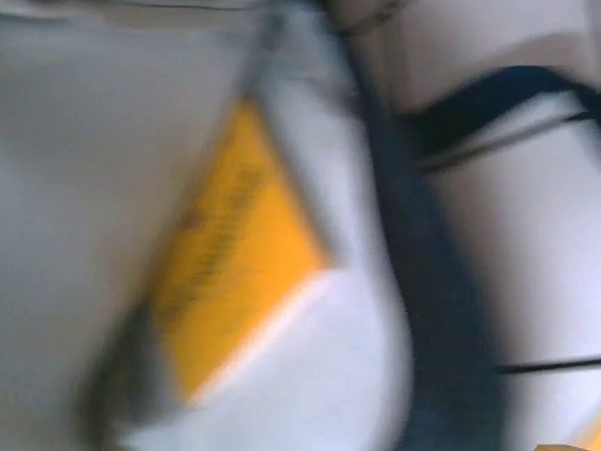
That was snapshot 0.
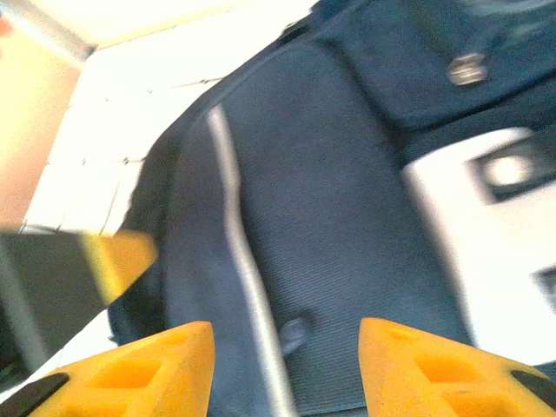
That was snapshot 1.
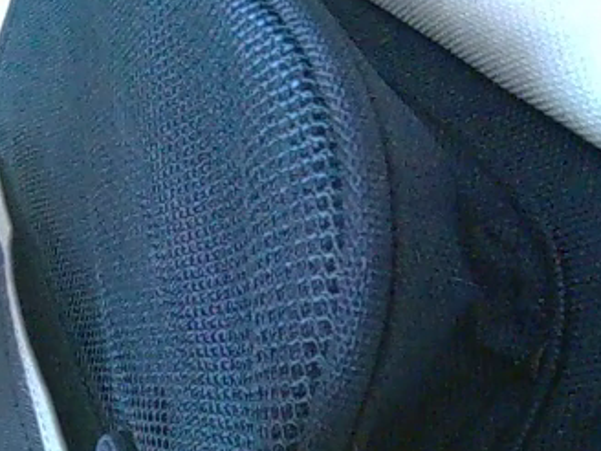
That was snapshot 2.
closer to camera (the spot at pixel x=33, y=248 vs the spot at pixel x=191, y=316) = the spot at pixel x=191, y=316
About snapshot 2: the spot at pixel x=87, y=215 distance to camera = 146 mm
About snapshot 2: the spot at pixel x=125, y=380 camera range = 127 mm
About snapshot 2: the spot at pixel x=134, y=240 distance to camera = 127 mm
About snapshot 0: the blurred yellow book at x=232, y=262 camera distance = 283 mm
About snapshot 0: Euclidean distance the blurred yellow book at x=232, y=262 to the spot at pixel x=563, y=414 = 167 mm
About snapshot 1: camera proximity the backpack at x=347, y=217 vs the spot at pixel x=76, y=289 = the spot at pixel x=76, y=289
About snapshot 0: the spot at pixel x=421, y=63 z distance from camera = 293 mm
